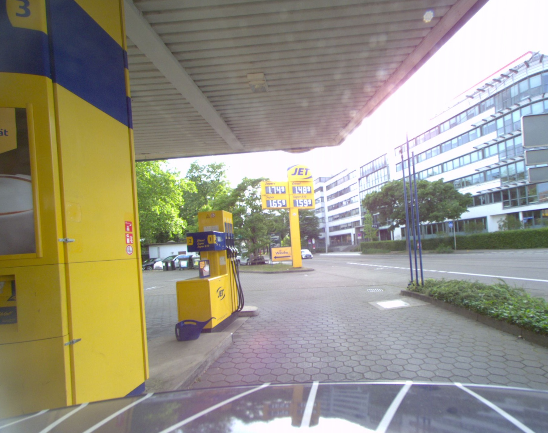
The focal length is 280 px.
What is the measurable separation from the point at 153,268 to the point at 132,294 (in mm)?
31733

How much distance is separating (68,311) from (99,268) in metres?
0.43

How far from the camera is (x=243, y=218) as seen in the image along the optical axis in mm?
27928

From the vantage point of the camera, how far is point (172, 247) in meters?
38.7

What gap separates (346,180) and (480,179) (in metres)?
36.6

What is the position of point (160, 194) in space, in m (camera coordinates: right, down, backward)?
(-14.72, -2.79, -40.67)

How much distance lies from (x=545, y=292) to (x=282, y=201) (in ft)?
52.7

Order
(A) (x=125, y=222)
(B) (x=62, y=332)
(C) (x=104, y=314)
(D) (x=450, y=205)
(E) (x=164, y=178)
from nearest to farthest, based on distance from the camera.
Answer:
1. (B) (x=62, y=332)
2. (C) (x=104, y=314)
3. (A) (x=125, y=222)
4. (D) (x=450, y=205)
5. (E) (x=164, y=178)

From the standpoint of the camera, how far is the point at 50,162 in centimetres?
228

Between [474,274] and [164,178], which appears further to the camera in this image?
[164,178]

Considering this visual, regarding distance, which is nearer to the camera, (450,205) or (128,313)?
(128,313)

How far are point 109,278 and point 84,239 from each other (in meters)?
0.41

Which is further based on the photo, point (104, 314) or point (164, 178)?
point (164, 178)

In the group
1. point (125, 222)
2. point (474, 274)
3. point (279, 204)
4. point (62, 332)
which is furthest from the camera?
point (279, 204)

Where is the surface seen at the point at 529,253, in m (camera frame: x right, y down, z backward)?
(20.30, 2.82, -18.88)

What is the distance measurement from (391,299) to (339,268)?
510 inches

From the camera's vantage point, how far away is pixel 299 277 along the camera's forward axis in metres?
17.0

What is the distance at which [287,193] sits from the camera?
21.1m

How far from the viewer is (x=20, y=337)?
6.53ft

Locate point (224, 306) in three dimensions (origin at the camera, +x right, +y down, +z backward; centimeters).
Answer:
(-91, 173, -541)

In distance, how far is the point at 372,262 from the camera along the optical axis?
23.6m

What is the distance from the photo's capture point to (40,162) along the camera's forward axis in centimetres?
223

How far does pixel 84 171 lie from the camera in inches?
101
